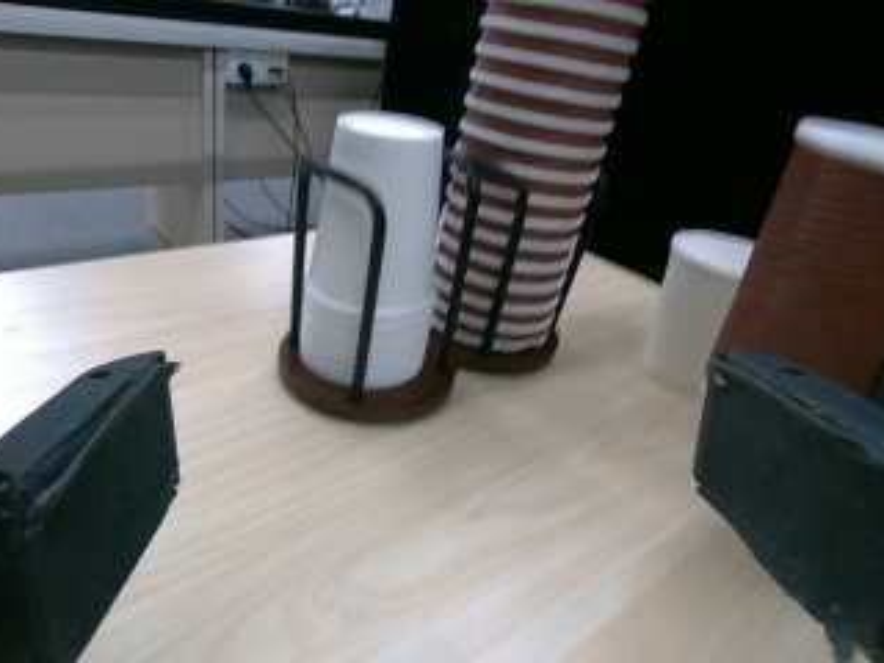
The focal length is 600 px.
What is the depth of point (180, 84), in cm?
152.6
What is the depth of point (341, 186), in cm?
27.6
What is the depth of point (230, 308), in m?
0.418
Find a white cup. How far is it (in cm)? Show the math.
Position in the image: (708, 255)
Edges: (676, 389), (715, 233)
Size in pixels = sqrt((715 - 676)**2 + (389 - 233)**2) = 161 px
Actual size ~ 10.9 cm
Depth = focal length * actual size / size in pixels = 600 * 10.9 / 161 = 40.6 cm
